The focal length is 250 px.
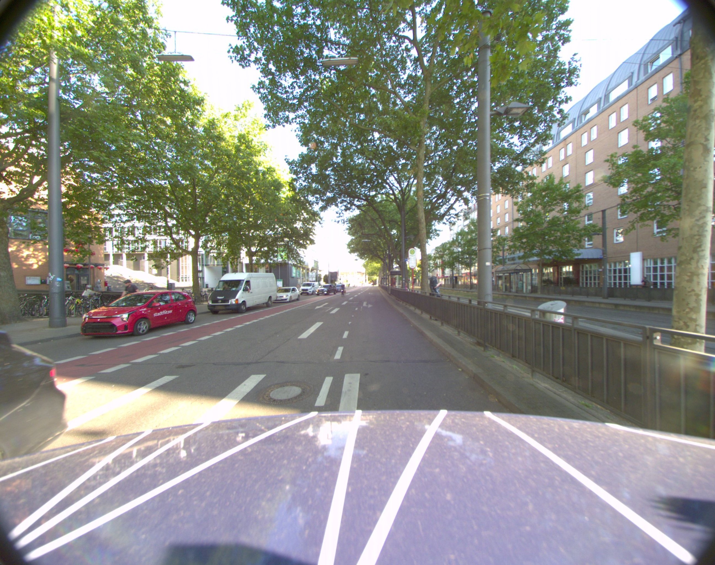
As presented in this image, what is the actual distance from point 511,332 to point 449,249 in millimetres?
46887

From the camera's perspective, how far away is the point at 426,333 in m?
7.41

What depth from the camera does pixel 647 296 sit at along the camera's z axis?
15.2 m

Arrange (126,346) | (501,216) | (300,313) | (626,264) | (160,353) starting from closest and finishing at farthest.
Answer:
(160,353)
(126,346)
(300,313)
(626,264)
(501,216)

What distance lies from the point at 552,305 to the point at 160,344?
21606 mm

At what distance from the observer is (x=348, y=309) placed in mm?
16445

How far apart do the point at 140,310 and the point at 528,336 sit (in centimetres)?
1100

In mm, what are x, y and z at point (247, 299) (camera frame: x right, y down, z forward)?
(-6783, 859, 15228)

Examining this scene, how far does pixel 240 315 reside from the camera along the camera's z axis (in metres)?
14.6

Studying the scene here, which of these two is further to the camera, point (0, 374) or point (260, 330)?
point (260, 330)

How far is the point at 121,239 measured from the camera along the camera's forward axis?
1958cm

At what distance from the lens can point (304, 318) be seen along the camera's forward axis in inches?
493

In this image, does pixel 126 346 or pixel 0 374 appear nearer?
pixel 0 374

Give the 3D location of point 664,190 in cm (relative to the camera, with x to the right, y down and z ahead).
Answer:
(1599, -496, 1313)

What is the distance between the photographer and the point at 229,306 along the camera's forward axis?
46.0ft

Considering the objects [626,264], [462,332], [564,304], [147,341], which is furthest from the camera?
[626,264]

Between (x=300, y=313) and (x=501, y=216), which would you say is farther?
(x=501, y=216)

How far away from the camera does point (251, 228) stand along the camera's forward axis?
95.7 ft

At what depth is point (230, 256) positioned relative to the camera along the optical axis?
35.9 m

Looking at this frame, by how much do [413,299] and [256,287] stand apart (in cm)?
1041

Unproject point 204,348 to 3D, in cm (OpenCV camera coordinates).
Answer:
(-429, 176, 697)

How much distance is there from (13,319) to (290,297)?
15550 millimetres

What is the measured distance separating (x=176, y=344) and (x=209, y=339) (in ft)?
2.90
